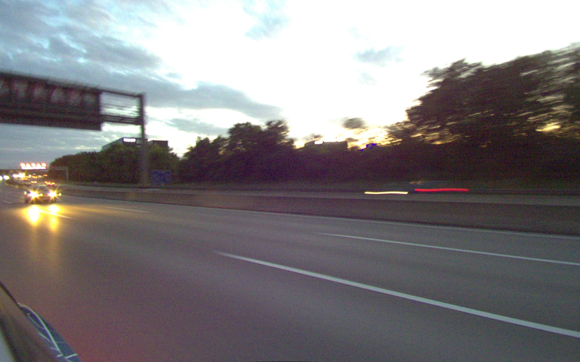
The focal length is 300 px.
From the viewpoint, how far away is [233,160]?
195 feet

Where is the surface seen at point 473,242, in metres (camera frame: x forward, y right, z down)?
(7.36, 4.59, 1.49)

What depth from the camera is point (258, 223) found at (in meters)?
11.5

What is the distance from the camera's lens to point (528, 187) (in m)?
27.6

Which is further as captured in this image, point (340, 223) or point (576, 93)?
point (576, 93)

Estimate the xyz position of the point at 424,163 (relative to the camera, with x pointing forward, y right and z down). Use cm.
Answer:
(3577, 1648, -186)

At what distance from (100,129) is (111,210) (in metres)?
12.7

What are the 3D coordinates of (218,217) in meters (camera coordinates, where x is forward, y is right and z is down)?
(13.74, -3.04, 1.66)

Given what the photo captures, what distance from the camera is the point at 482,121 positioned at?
32.5 m

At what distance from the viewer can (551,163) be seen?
27485 mm

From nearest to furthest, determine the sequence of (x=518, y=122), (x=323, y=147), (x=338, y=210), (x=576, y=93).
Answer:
(x=338, y=210)
(x=576, y=93)
(x=518, y=122)
(x=323, y=147)

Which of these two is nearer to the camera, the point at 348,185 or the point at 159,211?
the point at 159,211

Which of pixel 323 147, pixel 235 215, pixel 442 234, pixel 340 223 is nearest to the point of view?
pixel 442 234

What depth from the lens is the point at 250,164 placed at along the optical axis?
56.1 meters

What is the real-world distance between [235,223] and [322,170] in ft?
112

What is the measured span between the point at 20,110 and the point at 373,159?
35962 mm

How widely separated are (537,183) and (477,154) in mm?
6518

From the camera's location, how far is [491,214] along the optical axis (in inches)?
387

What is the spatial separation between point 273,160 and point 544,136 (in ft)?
110

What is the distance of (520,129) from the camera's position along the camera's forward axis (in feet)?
94.6

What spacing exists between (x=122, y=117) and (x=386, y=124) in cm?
3783

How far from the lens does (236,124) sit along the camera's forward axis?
58.2m

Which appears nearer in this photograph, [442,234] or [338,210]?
[442,234]
